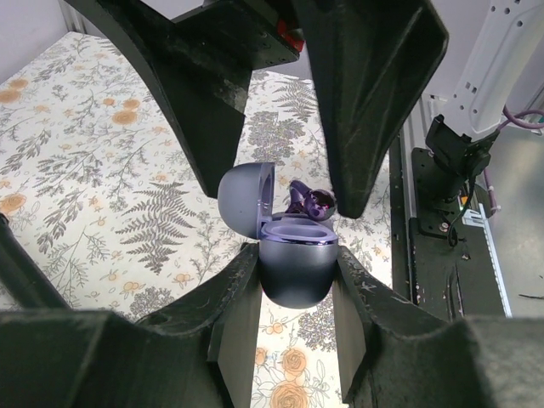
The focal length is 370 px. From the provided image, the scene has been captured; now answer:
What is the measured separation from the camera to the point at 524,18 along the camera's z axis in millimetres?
348

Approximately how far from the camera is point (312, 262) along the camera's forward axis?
0.12 meters

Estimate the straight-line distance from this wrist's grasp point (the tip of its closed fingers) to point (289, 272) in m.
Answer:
0.03

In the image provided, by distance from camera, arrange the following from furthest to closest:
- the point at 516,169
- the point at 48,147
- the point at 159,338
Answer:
the point at 516,169, the point at 48,147, the point at 159,338

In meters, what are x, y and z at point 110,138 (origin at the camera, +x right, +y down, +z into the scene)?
(-0.261, -0.106, 0.617)

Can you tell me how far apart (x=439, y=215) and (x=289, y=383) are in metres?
0.34

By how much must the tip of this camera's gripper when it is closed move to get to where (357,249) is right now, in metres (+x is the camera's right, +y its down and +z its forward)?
(0.112, 0.044, 0.362)

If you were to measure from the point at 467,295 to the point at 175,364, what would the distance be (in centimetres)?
51.0

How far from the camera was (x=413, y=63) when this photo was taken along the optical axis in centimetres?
13.6

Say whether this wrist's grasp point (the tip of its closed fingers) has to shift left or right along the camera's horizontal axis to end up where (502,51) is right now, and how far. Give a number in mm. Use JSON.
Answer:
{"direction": "right", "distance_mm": 242}

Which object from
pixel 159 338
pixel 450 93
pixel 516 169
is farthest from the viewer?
pixel 450 93

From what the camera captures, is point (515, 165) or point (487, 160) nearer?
point (487, 160)

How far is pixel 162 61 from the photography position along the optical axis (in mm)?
176

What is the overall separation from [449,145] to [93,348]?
1.759 ft

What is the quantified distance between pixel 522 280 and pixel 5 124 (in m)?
0.83

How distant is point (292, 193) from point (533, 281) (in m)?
0.51

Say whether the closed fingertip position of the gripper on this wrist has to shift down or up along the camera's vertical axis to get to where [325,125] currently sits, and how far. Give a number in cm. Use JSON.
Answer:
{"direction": "up", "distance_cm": 4.7}

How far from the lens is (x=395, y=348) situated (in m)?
0.05

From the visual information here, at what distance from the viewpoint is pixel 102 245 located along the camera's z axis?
1.590 feet

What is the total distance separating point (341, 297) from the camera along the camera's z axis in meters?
0.12

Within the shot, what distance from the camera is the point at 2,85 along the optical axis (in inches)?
26.87

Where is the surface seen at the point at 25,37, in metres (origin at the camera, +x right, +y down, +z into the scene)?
(-0.466, -0.315, 0.729)

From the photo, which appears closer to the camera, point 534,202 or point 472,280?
point 472,280

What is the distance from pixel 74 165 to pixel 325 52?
556mm

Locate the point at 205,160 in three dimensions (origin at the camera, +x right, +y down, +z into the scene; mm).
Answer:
(-35, -23, 196)

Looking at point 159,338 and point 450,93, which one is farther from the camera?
point 450,93

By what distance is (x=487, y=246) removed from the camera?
1.725 ft
